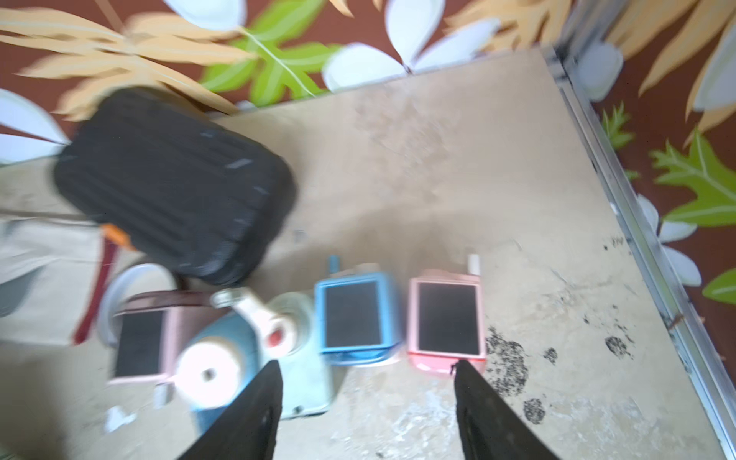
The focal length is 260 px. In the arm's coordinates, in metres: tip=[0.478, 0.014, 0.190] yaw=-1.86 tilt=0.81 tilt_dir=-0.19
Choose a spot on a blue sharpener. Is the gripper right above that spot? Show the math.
Blue sharpener: at (358, 318)
Going straight down, the gripper lands at: (379, 354)
Offset right in the image ≈ -0.015 m
Offset up in the image ≈ 0.022 m
Image right, in the arm's axes = (cos(yaw), sin(yaw)) = (cos(-1.86), sin(-1.86)) = (-0.285, -0.958)
Image up, in the arm's axes = (-sin(yaw), cos(yaw)) = (0.958, -0.285)
Move = offset right × image right + offset up × image up = -0.015 × (-0.285, -0.958) + 0.022 × (0.958, -0.285) = (0.025, 0.008) m
Target = tip + move = (0.478, 0.014) + (0.025, 0.008) = (0.503, 0.022) m
Length of the move = √(0.025² + 0.008²) = 0.026 m
Lined up (within 0.02 m)? 0.026 ≥ 0.02, so no
